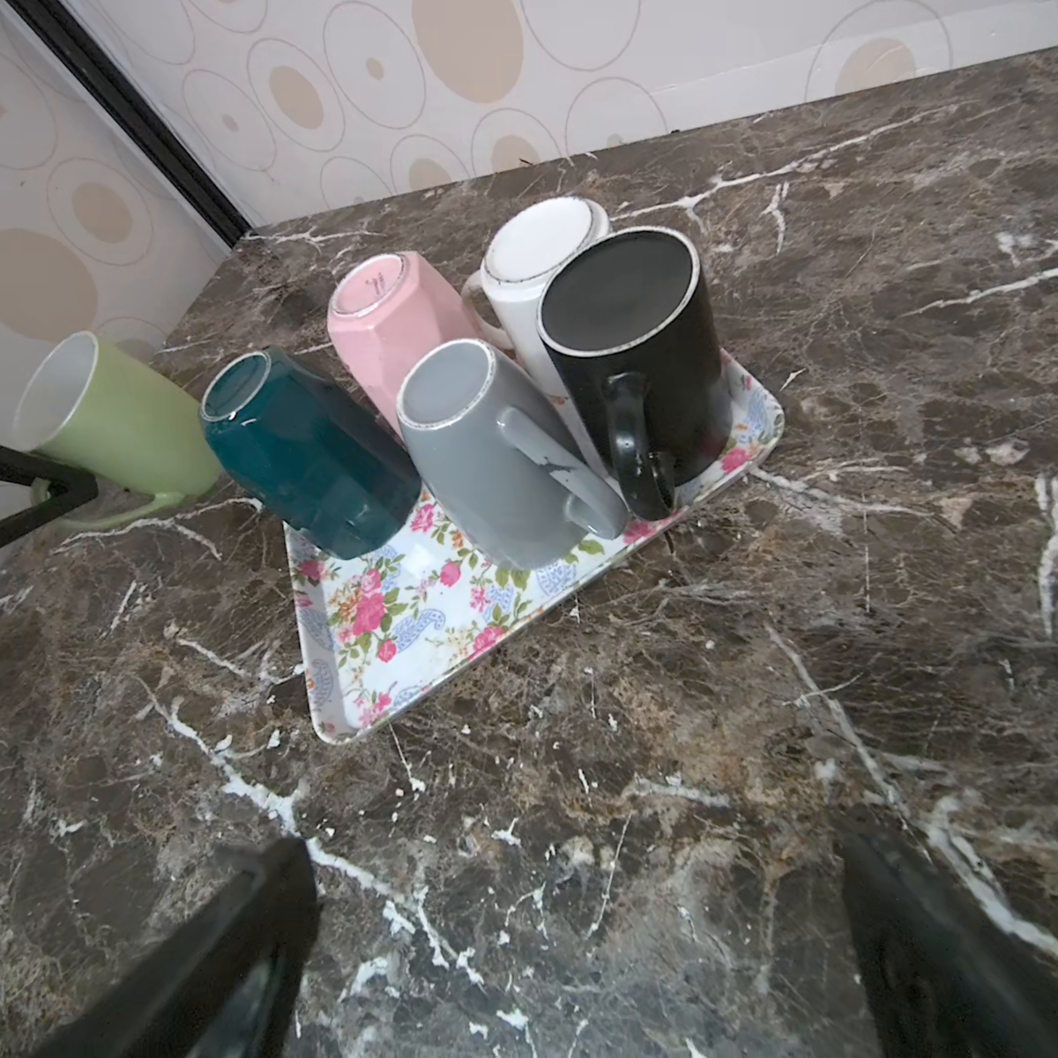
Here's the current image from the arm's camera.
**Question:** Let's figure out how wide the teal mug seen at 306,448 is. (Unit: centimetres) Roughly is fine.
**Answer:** 8

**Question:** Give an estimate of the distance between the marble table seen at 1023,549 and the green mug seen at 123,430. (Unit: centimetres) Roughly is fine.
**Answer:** 51

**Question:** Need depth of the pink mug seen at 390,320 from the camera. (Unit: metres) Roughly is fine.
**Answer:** 0.31

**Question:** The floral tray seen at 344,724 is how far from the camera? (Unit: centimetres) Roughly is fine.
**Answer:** 32

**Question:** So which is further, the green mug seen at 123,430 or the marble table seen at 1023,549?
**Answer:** green mug

